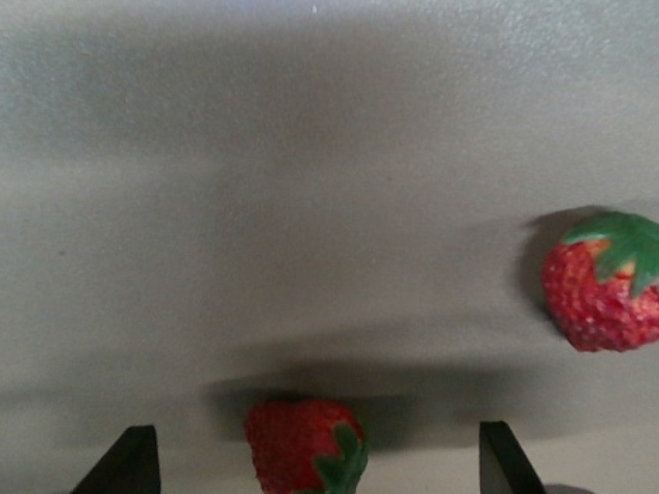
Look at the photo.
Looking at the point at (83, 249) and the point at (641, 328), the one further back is the point at (83, 249).
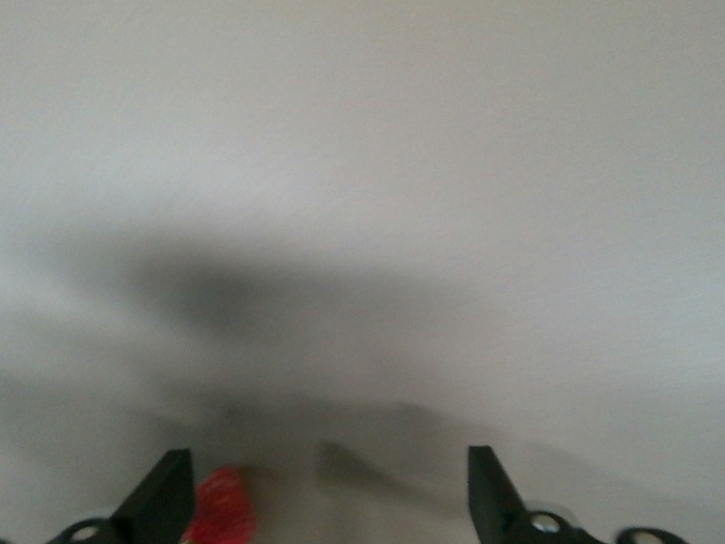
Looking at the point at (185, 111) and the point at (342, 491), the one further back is the point at (185, 111).
